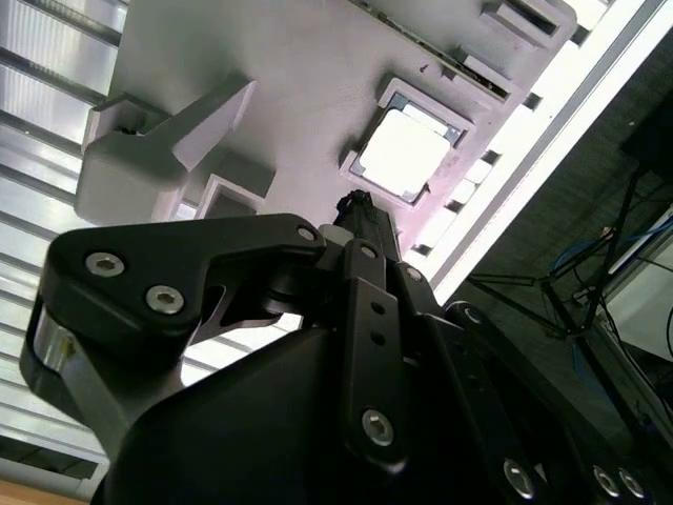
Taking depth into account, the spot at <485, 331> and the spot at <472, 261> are 8.2 in apart.
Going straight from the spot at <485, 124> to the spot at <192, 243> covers 8.4 in.
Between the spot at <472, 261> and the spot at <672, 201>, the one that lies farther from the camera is the spot at <672, 201>.
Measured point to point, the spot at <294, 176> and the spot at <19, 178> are 7.7 in apart.
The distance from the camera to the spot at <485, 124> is 9.9 in.
